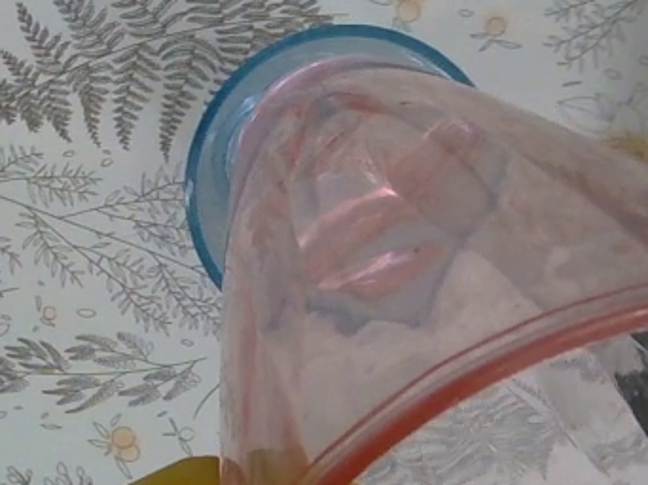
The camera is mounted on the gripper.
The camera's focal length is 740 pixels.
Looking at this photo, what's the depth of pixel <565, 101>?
About 342 mm from the camera.

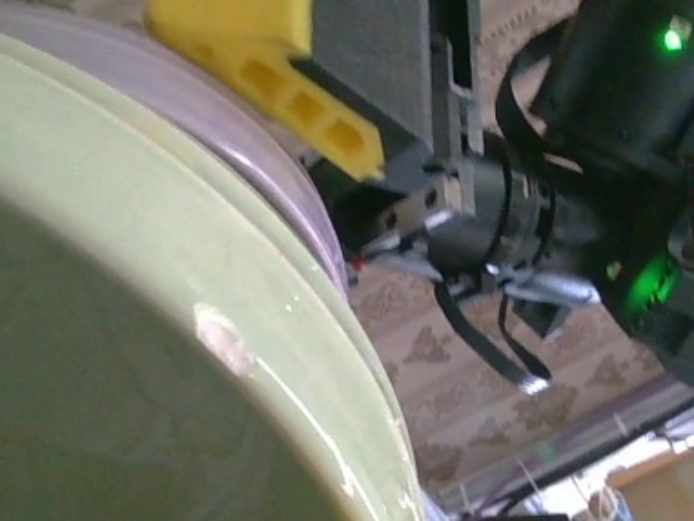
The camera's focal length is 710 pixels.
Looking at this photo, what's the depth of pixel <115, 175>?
About 65 mm from the camera.

